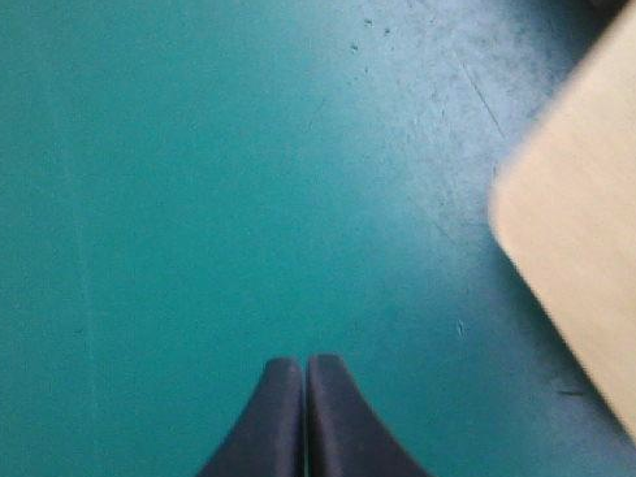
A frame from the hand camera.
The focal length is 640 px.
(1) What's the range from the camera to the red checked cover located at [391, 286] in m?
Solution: Not in frame
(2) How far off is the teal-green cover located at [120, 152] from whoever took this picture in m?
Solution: 0.337 metres
